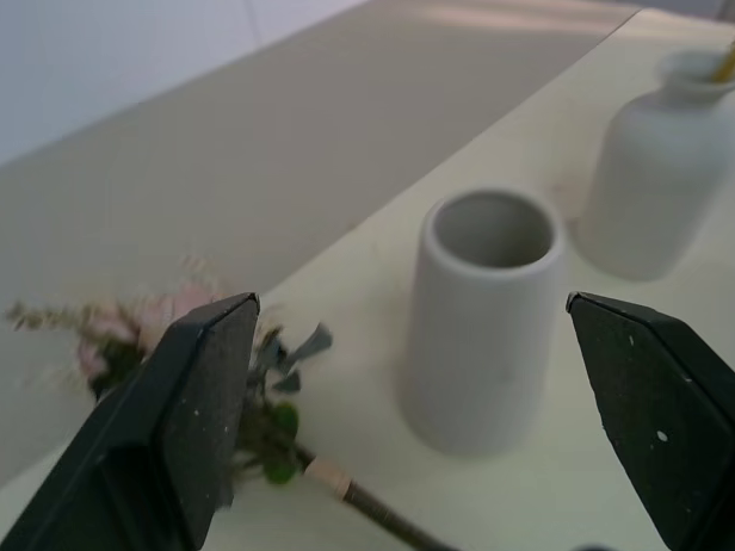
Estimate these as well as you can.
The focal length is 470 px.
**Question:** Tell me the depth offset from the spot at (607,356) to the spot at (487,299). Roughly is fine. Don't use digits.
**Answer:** Nine centimetres

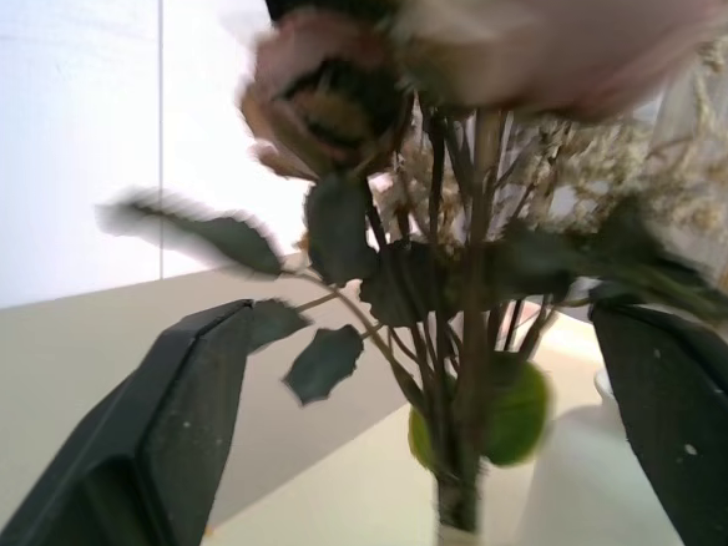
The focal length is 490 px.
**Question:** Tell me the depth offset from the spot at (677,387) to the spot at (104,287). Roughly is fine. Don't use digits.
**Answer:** Fifty-two centimetres

